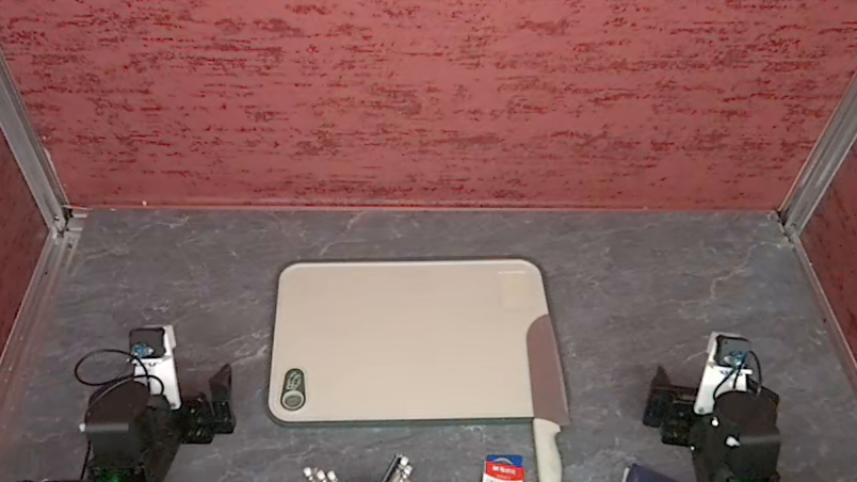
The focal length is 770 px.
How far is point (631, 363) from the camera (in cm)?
106.5
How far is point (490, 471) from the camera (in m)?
0.941
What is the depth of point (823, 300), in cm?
119.9
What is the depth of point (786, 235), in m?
1.243
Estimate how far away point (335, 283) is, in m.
1.139
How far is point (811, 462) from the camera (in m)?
0.966
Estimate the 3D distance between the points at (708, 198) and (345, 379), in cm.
68.1
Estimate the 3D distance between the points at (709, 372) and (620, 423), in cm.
19.3
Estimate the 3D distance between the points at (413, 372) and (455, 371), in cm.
5.7
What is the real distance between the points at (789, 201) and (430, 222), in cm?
58.3
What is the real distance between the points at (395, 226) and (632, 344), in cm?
39.9
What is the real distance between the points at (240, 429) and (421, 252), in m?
0.390
